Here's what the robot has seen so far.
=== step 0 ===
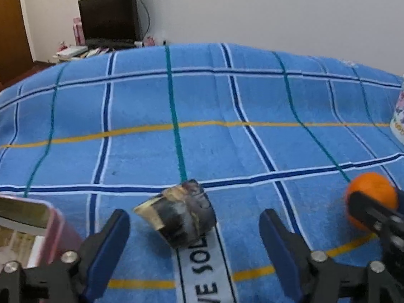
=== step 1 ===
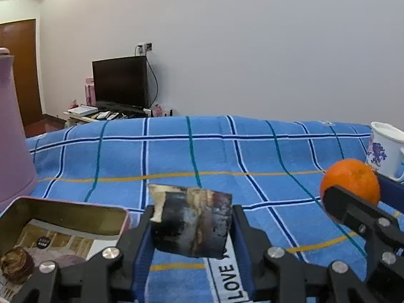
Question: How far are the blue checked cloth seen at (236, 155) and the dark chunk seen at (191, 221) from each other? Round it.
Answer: 28 centimetres

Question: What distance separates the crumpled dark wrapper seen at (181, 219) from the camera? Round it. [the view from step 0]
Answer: 12 centimetres

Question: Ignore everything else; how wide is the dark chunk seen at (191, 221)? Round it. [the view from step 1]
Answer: 4 centimetres

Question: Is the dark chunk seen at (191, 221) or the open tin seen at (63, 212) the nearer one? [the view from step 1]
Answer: The dark chunk

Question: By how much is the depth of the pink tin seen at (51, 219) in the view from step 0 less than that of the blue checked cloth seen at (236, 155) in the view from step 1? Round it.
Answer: 26 centimetres

